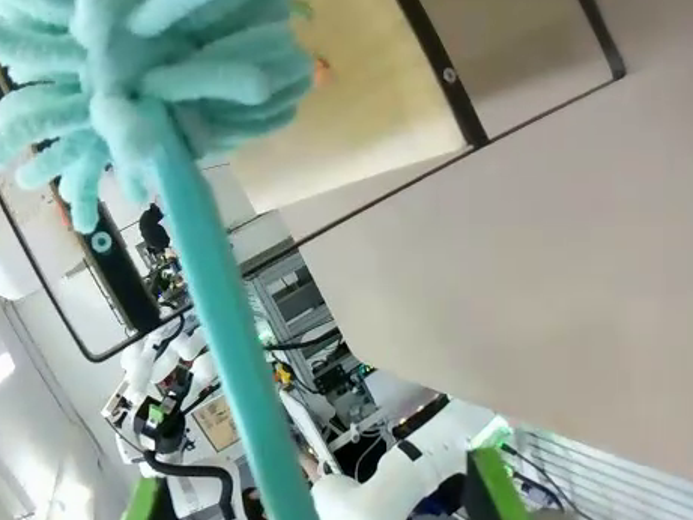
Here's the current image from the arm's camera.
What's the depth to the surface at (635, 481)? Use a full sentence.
From the viewpoint of this photo, the surface at (635, 481) is 62.5 cm away.
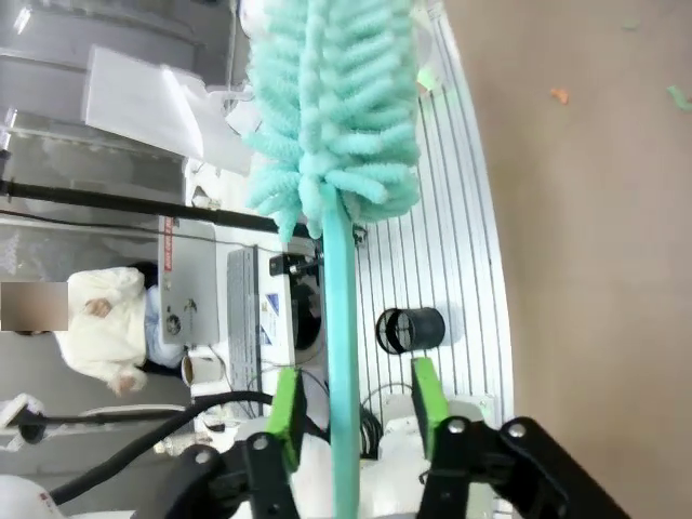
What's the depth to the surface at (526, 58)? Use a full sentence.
From the viewpoint of this photo, the surface at (526, 58) is 45.3 cm away.
